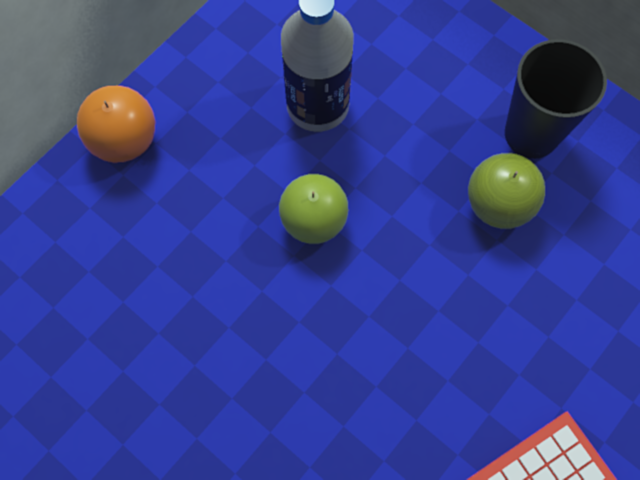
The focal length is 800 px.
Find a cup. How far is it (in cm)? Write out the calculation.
Position in the image: (556, 90)
Edge pixels: (505, 137), (589, 50)
Size in the image = √((589 − 505)² + (137 − 50)²) = 121 px
Actual size ≈ 12.1 cm
Distance = focal length × actual size / size in the image = 800 × 12.1 / 121 = 80.0 cm
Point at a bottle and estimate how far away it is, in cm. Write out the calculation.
Position in the image: (317, 65)
Edge pixels: (283, 66), (351, 66)
Size in the image = 351 − 283 = 68 px
Actual size ≈ 6.4 cm
Distance = focal length × actual size / size in the image = 800 × 6.4 / 68 = 75.3 cm
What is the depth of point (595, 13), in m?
1.187
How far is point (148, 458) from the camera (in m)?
0.732
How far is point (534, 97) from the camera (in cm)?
82.6
